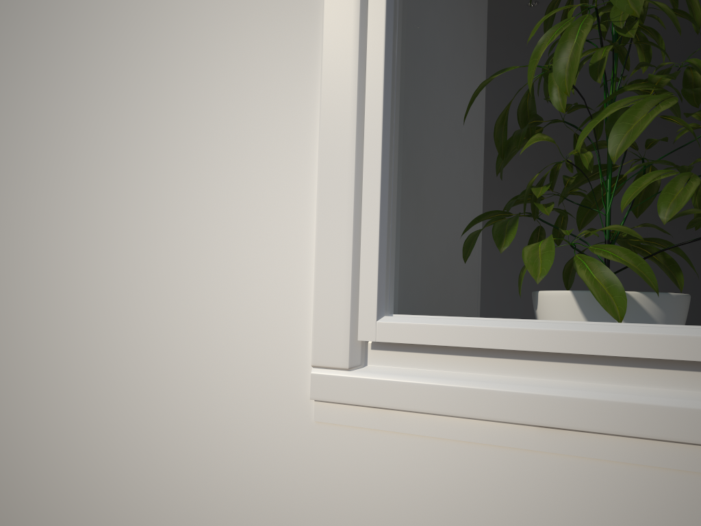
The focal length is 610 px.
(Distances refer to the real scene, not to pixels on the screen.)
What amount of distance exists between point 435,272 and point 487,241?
476 centimetres

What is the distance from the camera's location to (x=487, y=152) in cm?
563

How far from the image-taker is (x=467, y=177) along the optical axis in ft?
3.75

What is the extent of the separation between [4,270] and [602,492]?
0.77m

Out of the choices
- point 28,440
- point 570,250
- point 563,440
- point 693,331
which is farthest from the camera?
point 570,250

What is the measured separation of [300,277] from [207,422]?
0.19 metres

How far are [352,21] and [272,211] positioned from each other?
0.65 feet

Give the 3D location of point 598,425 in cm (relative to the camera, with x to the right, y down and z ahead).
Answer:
(19, 11, 47)

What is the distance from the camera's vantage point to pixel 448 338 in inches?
20.6

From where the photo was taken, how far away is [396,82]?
575 millimetres

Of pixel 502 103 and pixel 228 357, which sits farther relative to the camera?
pixel 502 103

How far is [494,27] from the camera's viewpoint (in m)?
3.54

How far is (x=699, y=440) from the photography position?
434mm

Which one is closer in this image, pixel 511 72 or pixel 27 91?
pixel 27 91

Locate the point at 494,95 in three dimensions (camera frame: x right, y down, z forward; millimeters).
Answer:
(1108, -1469, 4662)

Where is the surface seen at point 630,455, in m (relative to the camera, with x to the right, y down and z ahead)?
(0.21, 0.13, 0.46)

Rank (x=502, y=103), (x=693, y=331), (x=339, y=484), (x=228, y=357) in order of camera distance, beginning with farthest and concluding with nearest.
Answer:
1. (x=502, y=103)
2. (x=228, y=357)
3. (x=339, y=484)
4. (x=693, y=331)

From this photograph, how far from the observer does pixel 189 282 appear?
0.67 meters

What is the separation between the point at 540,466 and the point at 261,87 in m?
0.45

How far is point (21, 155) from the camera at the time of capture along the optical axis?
81cm

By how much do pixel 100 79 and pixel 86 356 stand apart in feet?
1.11

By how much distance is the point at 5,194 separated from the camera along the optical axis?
2.69 feet

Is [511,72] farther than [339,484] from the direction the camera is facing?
Yes
